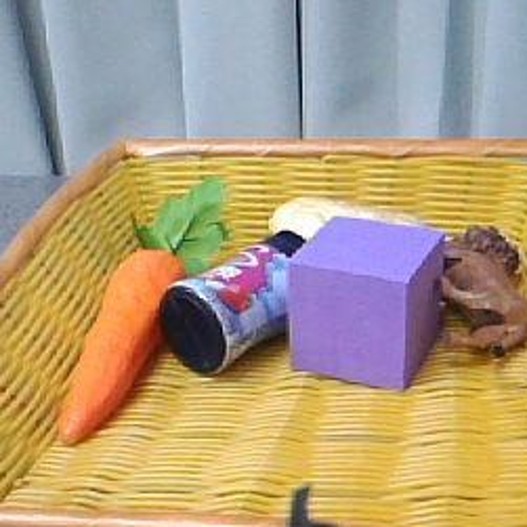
> Can I get the width of the purple box?
75 mm
> Compare the depth of the yellow basket at <509, 488> and the toy carrot. Which is farther?
The toy carrot
> How far does the camera sit from the purple box?
469 mm
